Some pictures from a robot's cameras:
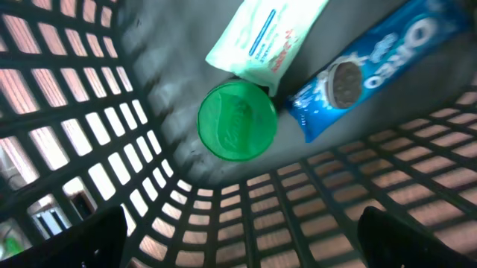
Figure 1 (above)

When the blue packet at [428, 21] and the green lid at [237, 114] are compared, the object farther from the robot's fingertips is the blue packet.
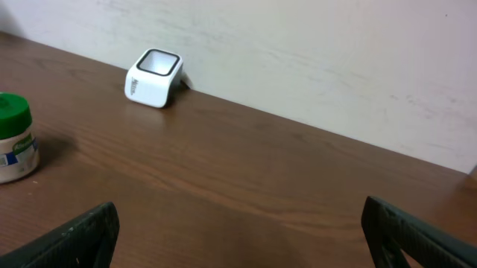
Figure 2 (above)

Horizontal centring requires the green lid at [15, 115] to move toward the right.
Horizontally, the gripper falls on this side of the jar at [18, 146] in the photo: right
